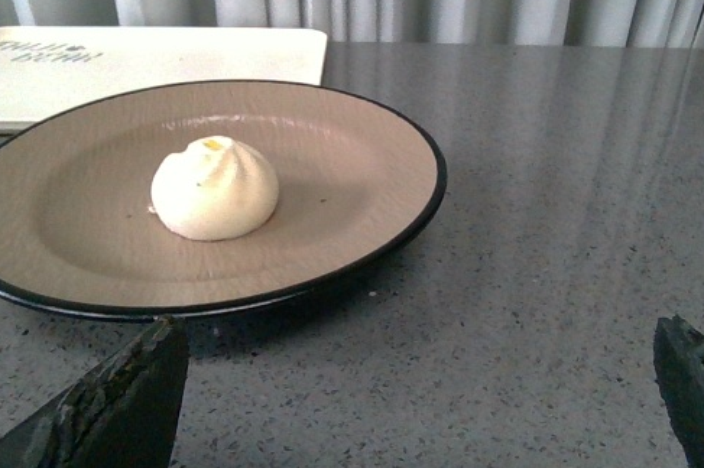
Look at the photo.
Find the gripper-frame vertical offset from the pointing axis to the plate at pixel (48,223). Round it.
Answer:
Down: 7 centimetres.
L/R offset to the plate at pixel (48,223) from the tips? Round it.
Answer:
Left: 15 centimetres.
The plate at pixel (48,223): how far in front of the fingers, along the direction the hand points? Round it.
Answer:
14 centimetres.
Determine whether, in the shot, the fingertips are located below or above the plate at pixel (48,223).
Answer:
Below.
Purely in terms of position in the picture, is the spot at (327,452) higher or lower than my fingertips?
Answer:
Lower.
